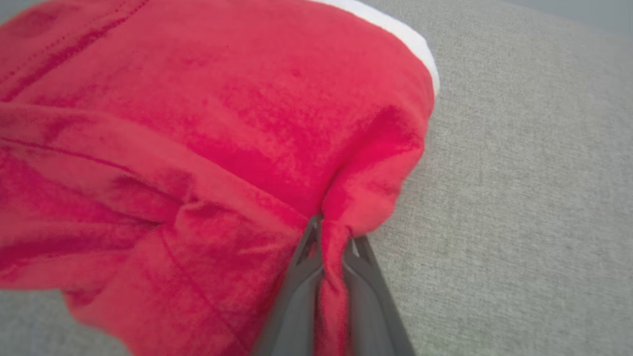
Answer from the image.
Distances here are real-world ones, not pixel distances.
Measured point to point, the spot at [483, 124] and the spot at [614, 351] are 4.5 in apart.
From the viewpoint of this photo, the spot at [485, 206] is 4.9 in away.
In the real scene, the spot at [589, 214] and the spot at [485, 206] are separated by 2.1 in, point to point.
